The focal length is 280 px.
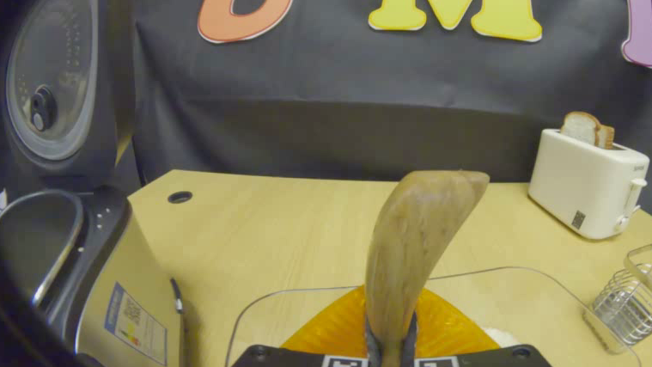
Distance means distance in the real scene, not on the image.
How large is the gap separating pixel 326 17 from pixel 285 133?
310mm

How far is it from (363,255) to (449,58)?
1.444 ft

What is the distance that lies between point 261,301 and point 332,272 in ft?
0.30

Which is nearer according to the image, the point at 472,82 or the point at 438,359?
the point at 438,359

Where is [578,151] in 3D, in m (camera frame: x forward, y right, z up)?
(0.313, 0.393, 0.059)

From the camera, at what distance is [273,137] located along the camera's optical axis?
2.156ft

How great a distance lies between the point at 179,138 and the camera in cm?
75.8

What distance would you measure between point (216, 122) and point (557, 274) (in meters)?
0.79

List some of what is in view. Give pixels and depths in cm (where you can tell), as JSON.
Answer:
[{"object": "cooker", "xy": [63, 251]}, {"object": "wooden table", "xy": [269, 235], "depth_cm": 39.1}, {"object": "clear container", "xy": [527, 302]}, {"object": "wooden spoon", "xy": [415, 235], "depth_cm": 8.1}, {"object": "wire chopstick holder", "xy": [642, 295]}, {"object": "white toaster", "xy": [588, 182], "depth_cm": 29.0}]

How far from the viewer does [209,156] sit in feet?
2.45

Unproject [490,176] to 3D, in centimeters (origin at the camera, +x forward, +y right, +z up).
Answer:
(54.5, 35.9, 1.8)

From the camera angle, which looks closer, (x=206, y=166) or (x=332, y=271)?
(x=332, y=271)

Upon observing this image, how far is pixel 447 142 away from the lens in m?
0.54

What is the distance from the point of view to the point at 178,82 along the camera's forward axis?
0.68 m

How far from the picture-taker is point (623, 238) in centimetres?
26.3

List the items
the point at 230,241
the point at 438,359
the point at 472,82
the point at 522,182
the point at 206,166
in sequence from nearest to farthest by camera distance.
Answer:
the point at 438,359
the point at 230,241
the point at 472,82
the point at 522,182
the point at 206,166

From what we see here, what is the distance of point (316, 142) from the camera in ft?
2.06

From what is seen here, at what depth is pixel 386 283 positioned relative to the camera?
0.09 metres
